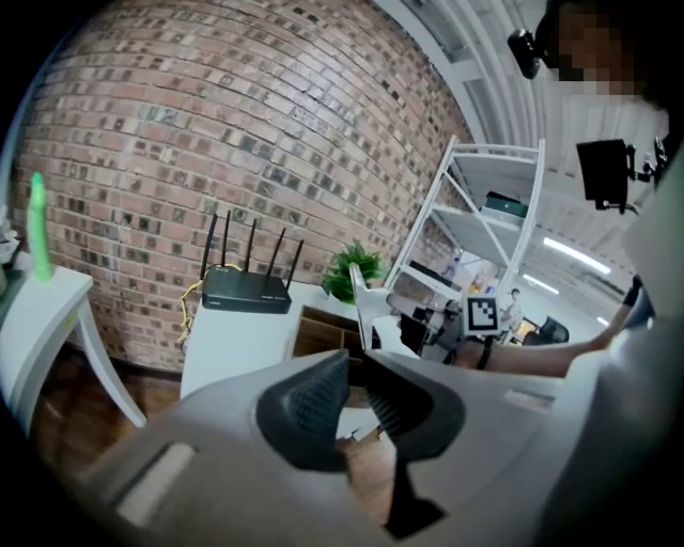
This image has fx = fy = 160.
[request] Camera distance of the brown container near (321,333), in cm?
[reply] 32.5
[request] Camera distance of the spot at pixel (375,227), in cm?
[reply] 82.6
[request] Camera distance of the spot at pixel (428,231), in cm?
[reply] 107.7
[request] Camera distance of the spot at pixel (481,196), in cm?
[reply] 105.3
[request] Camera distance of the spot at pixel (362,184), in cm?
[reply] 68.4
[request] Camera distance of the spot at pixel (399,137), in cm?
[reply] 65.5
[request] i need the depth for the spot at pixel (236,139)
Report lengths in cm.
[reply] 37.5
[request] What depth would a depth sensor at the camera report for the spot at pixel (227,166), in cm?
[reply] 40.0
